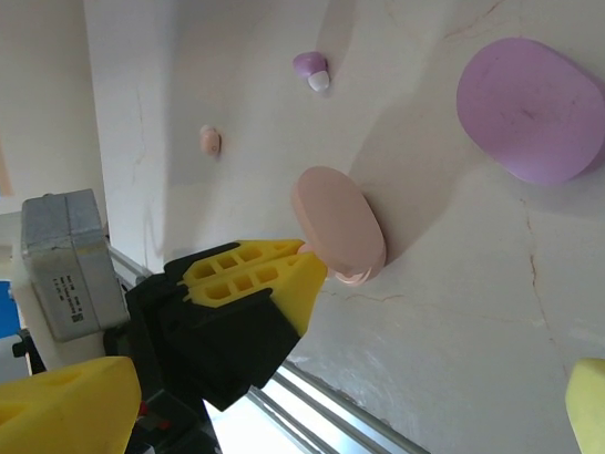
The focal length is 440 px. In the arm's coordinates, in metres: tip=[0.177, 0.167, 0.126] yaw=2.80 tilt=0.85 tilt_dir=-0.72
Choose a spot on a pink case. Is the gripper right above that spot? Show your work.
Pink case: at (335, 215)
Spot straight below the gripper: (567, 272)
Gap right in the image ≈ -0.096 m
Gap up in the image ≈ 0.015 m
Image right, in the arm's axes = (cos(yaw), sin(yaw)) = (cos(2.80), sin(2.80)) = (-0.942, 0.335)
Image up, in the arm's axes = (-sin(yaw), cos(yaw)) = (-0.335, -0.942)
Move = gap right × image right + gap up × image up = -0.096 × (-0.942, 0.335) + 0.015 × (-0.335, -0.942) = (0.085, -0.046) m
Goal = tip + move = (0.177, 0.167) + (0.085, -0.046) = (0.262, 0.121) m
Length of the move = √(0.085² + (-0.046)²) = 0.097 m
Lined up (within 0.02 m)? 0.097 ≥ 0.02, so no
